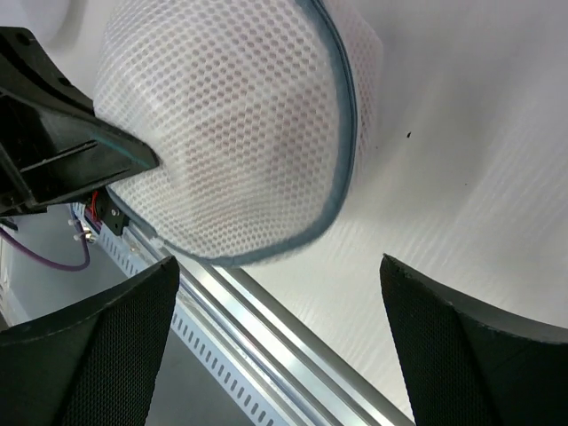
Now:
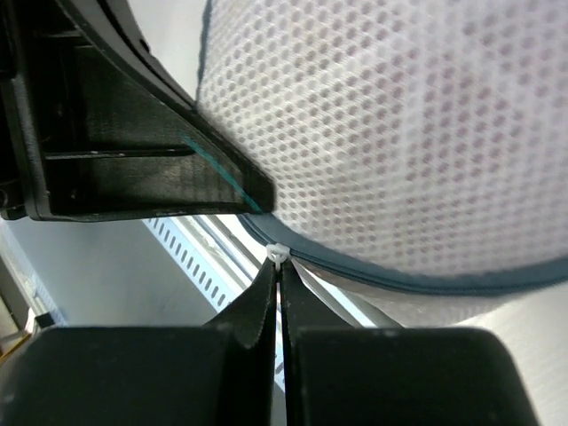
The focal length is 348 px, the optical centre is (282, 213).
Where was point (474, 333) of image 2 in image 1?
on the gripper
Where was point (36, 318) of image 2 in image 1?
hidden
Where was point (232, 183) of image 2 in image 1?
moved
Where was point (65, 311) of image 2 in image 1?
hidden
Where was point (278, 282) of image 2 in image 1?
on the gripper
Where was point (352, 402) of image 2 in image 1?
on the gripper
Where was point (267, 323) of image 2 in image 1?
on the gripper
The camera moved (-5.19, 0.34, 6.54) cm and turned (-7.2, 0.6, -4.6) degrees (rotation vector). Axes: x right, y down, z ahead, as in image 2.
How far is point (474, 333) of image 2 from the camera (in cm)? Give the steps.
Same point in image 1: it moves with the camera, so can't triangulate
Depth by eye ≈ 3.4 cm
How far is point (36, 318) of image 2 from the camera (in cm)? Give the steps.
Same point in image 1: hidden, so can't triangulate
Depth by eye ≈ 65.5 cm
